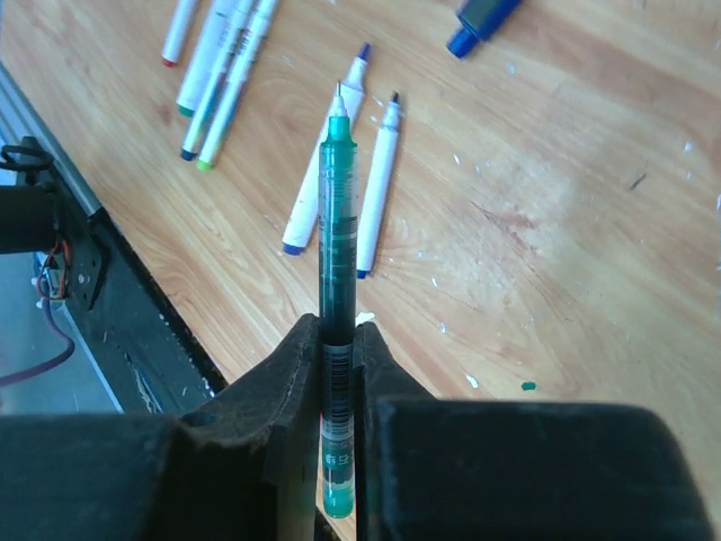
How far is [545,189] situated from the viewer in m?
0.184

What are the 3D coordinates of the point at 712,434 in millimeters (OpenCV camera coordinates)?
(117, 54, 159)

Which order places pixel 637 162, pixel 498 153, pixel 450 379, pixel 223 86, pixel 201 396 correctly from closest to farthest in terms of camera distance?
pixel 637 162 → pixel 498 153 → pixel 450 379 → pixel 223 86 → pixel 201 396

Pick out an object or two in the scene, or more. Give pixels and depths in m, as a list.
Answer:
- green pen (339, 193): 0.117 m

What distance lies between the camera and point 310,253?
265 millimetres

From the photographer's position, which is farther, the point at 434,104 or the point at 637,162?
the point at 434,104

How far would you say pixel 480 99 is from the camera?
0.196 m

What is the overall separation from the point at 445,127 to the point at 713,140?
3.77 inches

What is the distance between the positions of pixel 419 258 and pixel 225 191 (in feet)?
0.483

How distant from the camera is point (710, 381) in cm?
15.8

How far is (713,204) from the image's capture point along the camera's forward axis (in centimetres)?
15.2

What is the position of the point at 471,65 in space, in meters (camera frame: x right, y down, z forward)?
(0.045, -0.084, 0.197)

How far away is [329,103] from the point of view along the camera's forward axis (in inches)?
9.69

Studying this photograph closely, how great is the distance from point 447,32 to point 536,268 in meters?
0.105

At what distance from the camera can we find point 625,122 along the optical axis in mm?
165

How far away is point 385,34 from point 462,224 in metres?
0.095

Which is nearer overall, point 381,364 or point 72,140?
point 381,364

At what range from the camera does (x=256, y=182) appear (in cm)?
28.8
